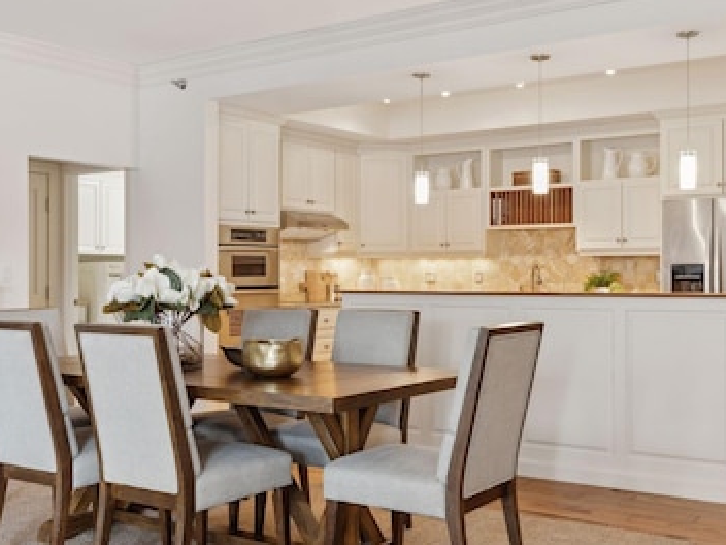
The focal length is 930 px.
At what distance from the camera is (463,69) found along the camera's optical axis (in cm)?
553

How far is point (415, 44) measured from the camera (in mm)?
5485

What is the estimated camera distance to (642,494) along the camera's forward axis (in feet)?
14.9

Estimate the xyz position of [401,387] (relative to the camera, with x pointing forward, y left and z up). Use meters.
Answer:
(3.12, -0.13, -0.39)

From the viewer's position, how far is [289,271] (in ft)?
26.3

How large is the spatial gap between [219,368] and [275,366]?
51 cm

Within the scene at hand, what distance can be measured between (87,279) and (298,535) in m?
4.71

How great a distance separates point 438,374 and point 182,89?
3858 mm

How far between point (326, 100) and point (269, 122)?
0.71 m

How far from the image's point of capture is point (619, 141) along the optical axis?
7.61m

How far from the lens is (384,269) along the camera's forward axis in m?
8.74

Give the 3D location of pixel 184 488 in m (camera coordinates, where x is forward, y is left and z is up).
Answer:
(2.82, 0.54, -0.66)

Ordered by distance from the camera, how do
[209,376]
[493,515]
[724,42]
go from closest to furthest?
[209,376] < [493,515] < [724,42]

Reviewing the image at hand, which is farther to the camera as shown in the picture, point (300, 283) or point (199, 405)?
point (300, 283)

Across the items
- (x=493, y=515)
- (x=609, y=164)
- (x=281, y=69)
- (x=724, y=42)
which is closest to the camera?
(x=493, y=515)

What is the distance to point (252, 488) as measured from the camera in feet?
9.99

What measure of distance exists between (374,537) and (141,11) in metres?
3.44

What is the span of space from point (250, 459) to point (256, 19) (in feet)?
10.8

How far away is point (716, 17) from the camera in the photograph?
4487 millimetres

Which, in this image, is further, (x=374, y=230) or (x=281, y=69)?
(x=374, y=230)

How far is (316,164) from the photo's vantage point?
25.5 feet

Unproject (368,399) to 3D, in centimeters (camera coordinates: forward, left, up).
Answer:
(295, -2, -40)

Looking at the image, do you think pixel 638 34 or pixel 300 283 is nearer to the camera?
pixel 638 34
